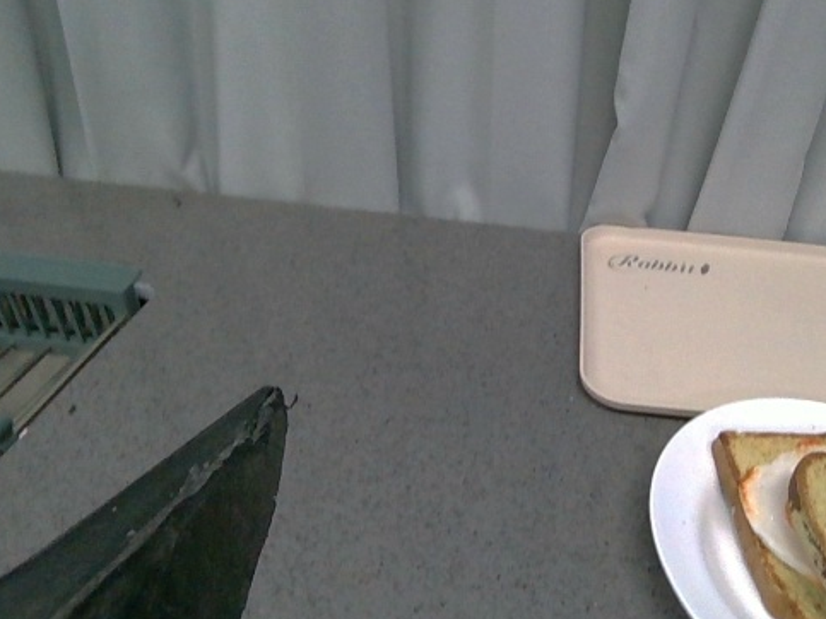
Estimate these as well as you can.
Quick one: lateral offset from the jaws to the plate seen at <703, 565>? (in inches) Right by 4.0in
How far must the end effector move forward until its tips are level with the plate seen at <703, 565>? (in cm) Approx. 16.7cm
